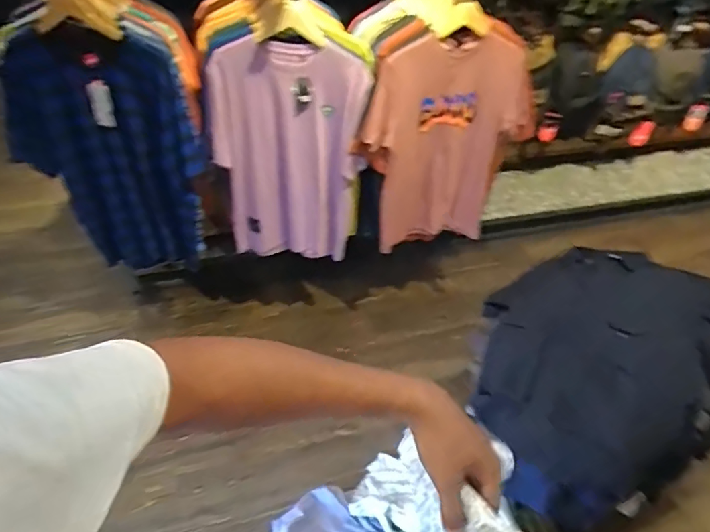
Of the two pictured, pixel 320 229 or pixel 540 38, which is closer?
pixel 320 229

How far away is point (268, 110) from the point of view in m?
1.46

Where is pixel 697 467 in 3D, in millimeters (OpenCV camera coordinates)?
(1141, 671, 1609)

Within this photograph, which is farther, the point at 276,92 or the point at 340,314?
the point at 340,314

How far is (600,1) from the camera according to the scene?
186.7 centimetres

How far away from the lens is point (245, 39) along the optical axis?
129.9cm

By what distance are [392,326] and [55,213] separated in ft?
5.52

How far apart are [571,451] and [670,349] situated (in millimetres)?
314

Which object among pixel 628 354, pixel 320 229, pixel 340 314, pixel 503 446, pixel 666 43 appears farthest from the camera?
pixel 666 43

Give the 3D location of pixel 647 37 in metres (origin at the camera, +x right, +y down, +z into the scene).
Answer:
(1.390, -1.083, 2.290)

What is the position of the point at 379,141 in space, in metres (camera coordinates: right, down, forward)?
(0.072, -0.375, 1.445)

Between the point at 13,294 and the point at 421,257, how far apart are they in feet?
6.65

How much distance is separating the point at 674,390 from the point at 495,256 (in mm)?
1275

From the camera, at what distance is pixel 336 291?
2.08 metres

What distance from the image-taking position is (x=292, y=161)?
1561 mm

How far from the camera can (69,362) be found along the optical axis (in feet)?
1.21

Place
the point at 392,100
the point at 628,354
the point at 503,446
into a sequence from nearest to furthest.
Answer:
the point at 503,446 < the point at 628,354 < the point at 392,100

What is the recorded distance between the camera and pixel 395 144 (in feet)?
4.84

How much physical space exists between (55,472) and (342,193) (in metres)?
1.33

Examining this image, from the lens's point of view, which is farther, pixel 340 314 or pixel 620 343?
pixel 340 314

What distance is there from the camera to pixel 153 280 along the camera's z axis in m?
2.13

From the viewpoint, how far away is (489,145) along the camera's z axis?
1.58 m

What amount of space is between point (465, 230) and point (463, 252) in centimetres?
48.8
